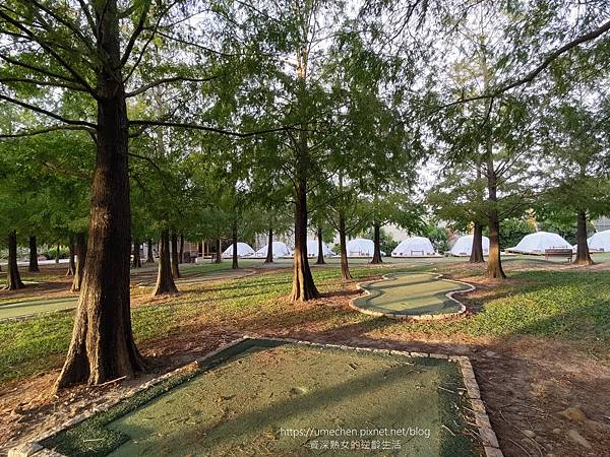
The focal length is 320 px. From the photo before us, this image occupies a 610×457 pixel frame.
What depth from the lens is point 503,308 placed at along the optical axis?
24.0 feet

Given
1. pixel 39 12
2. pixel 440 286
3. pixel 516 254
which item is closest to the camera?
pixel 39 12

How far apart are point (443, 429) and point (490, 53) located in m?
4.65

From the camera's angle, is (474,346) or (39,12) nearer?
(39,12)

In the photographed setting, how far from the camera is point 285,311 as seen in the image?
7992 mm

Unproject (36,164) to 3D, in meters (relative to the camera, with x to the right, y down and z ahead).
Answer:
(-5.24, -1.26, 6.33)

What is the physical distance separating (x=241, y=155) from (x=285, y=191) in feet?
7.34

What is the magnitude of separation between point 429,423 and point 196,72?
19.3ft

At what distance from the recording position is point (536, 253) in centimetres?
2756

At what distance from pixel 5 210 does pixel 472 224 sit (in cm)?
2356

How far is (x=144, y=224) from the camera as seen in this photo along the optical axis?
1234cm

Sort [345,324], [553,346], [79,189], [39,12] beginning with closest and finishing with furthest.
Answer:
1. [39,12]
2. [553,346]
3. [345,324]
4. [79,189]

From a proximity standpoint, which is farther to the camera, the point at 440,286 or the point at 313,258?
the point at 313,258

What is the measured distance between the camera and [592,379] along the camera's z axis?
3895mm

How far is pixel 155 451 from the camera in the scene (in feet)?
8.45

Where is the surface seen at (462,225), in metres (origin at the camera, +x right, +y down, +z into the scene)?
(7.72, -0.12, 15.97)

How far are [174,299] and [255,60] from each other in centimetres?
825

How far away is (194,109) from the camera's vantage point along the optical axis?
6.03m

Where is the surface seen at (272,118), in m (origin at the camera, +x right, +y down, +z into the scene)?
(-0.63, -2.17, 6.39)

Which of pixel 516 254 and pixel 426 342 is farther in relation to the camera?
pixel 516 254

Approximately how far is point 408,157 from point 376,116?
3.60ft

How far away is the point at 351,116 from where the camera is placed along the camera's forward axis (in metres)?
6.18

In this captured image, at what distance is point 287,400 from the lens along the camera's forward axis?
11.1 feet
